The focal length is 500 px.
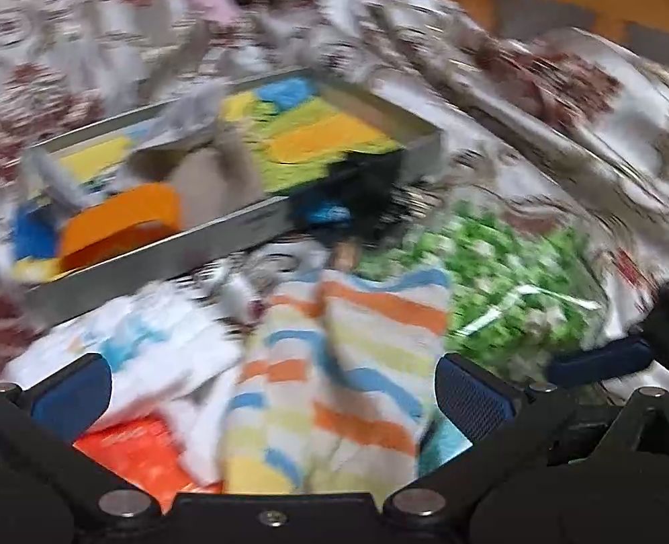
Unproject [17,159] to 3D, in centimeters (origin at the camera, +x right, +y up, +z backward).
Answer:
(-33.2, 11.5, -44.3)

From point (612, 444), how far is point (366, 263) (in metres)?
0.230

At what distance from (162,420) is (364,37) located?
0.522 meters

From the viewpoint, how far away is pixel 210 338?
0.781 feet

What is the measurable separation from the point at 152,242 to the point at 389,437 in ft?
0.716

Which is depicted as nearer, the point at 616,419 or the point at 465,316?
the point at 616,419

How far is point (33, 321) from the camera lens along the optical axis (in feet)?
1.003

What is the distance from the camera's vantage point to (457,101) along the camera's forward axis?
1.612 feet

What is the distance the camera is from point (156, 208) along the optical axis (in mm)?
324

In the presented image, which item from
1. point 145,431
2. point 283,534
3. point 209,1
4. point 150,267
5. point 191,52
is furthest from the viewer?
point 209,1

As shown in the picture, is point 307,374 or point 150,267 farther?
point 150,267

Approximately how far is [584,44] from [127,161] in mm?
469

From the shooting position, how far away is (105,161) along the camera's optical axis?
471 millimetres

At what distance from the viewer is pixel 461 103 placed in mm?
488

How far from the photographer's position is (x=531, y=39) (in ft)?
1.934

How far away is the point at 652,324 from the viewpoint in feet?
0.614

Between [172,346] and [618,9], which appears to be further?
[618,9]

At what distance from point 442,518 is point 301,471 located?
13.4 centimetres

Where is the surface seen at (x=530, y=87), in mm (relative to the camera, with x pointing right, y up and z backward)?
(194, 173, -437)

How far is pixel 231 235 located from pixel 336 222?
8.1 centimetres

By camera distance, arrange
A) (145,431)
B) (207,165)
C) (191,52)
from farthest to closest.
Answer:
(191,52), (207,165), (145,431)

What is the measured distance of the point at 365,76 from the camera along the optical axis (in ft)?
1.718

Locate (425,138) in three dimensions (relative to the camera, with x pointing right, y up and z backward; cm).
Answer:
(7.8, 11.0, -40.6)
